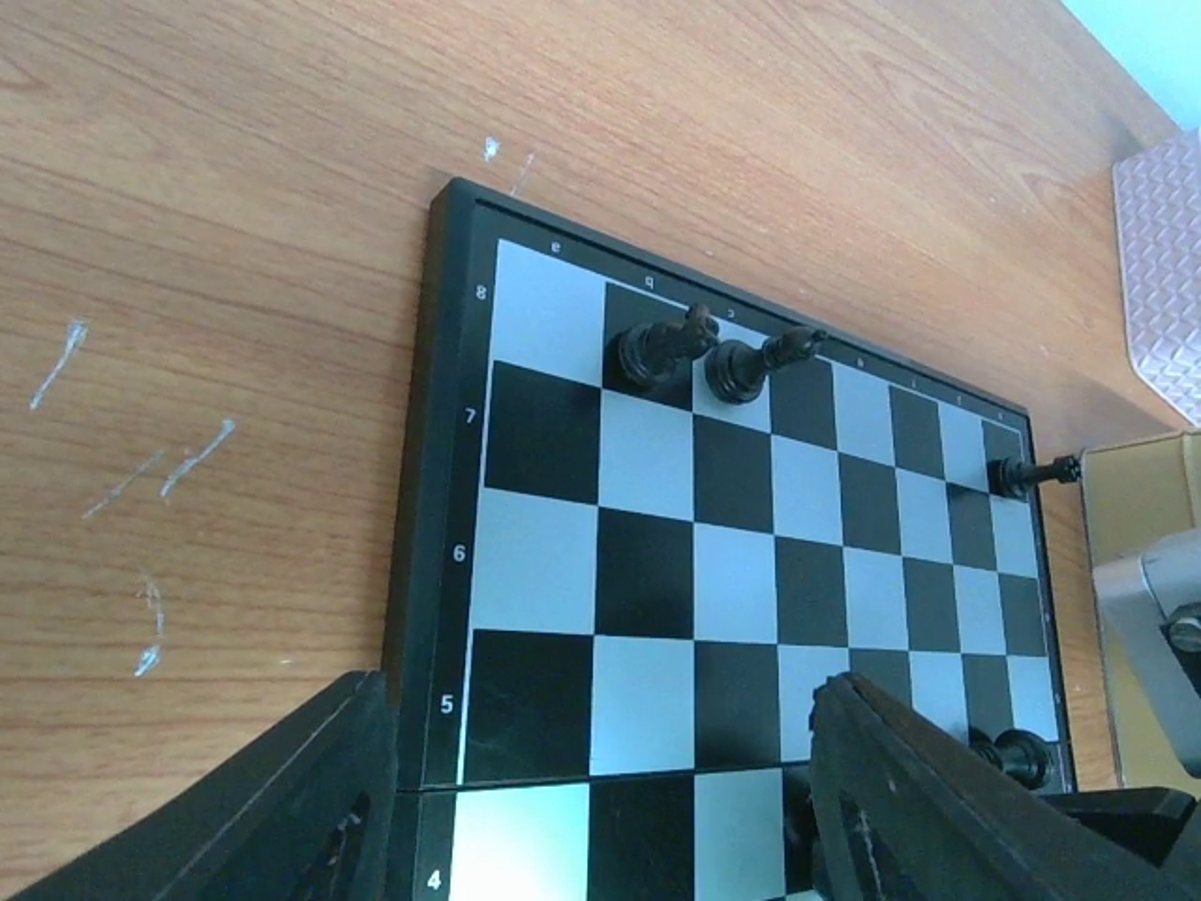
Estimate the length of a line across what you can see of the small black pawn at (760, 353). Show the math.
Actual size ~ 3.1 cm
Endpoints: (711, 390), (797, 327)
Size in pixels = sqrt((797 - 711)**2 + (390 - 327)**2) = 107 px
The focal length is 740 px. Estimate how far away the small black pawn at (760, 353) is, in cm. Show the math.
Distance from the camera = focal length * actual size / size in pixels = 740 * 3.1 / 107 = 21.4 cm
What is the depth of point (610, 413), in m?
0.194
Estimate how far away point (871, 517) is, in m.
0.246
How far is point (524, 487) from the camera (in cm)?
17.5
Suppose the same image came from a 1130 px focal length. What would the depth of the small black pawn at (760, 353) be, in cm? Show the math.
Distance from the camera = focal length * actual size / size in pixels = 1130 * 3.1 / 107 = 32.7 cm
